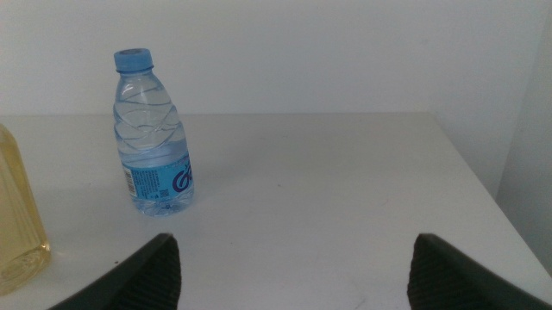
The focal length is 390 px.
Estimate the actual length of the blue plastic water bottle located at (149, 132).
16.6 centimetres.
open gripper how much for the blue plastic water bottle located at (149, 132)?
6.2 centimetres.
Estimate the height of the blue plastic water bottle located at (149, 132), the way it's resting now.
16.2 centimetres.
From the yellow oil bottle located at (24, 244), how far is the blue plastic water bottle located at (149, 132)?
14.1 centimetres.
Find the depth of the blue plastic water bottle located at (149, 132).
36.2 centimetres.
